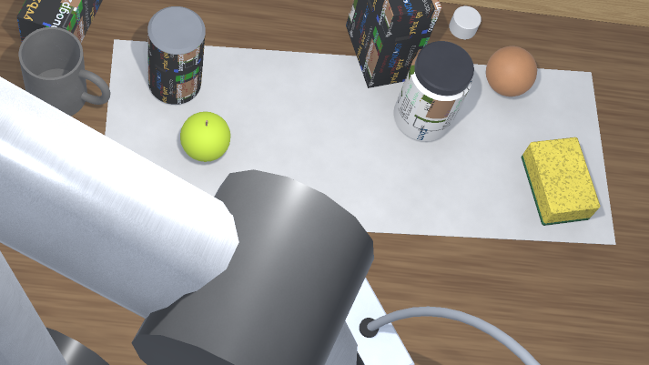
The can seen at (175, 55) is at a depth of 1.21 meters.
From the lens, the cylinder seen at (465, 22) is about 1.40 meters away.
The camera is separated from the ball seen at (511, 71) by 1.34 meters.
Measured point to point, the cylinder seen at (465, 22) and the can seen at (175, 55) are 0.41 meters apart.
